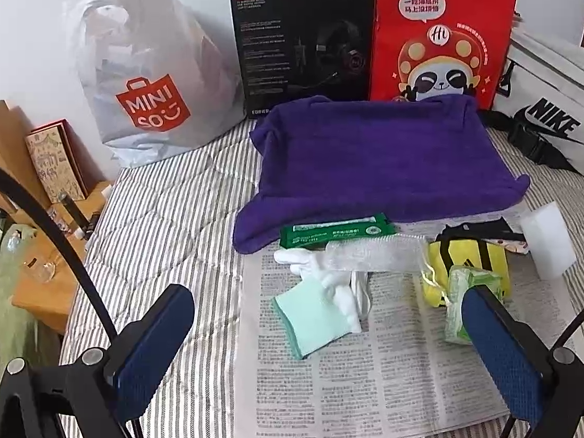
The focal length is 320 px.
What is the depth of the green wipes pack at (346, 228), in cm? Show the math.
True span ≈ 12.8 cm
Edges: (280, 238), (390, 223)
Span in the image = sqrt((390 - 280)^2 + (238 - 223)^2) = 111 px
Depth = focal length * true span / span in the image = 320 * 12.8 / 111 = 36.9 cm
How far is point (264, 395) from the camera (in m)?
0.246
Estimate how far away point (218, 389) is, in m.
0.250
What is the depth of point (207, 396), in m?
0.245
